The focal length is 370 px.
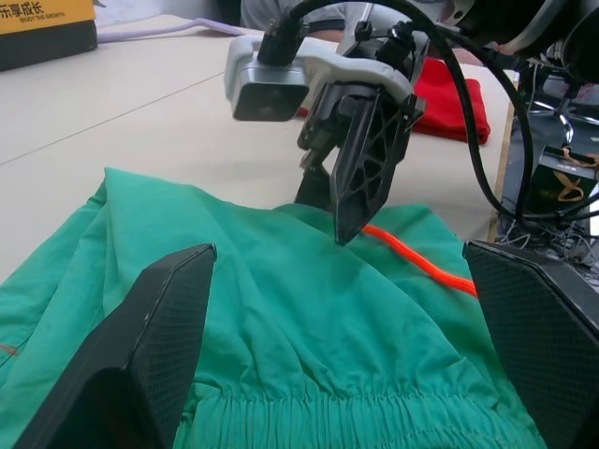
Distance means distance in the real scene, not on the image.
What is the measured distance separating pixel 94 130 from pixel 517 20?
0.37 meters

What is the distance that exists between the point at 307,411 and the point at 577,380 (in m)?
0.10

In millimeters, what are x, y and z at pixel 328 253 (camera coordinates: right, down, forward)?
(16, 16, 201)

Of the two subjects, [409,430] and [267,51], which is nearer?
[409,430]

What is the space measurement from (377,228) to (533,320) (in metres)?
0.15

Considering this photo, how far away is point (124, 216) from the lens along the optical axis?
0.659 feet

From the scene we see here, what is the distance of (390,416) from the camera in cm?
13.2

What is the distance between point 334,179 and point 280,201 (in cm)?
9.1

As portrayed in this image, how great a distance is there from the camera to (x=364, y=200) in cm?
19.2

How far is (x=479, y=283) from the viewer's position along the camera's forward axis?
93 millimetres

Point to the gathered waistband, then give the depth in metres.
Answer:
[309,412], 0.133 metres

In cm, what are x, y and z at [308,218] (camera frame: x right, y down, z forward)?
(0.6, -0.4, 24.0)

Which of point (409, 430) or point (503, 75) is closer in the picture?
point (409, 430)

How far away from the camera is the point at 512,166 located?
35.5 centimetres

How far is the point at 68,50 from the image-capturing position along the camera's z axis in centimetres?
55.1

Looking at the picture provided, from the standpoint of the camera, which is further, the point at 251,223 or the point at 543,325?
the point at 251,223

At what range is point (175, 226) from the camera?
0.18 m

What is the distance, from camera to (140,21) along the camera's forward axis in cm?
76.5
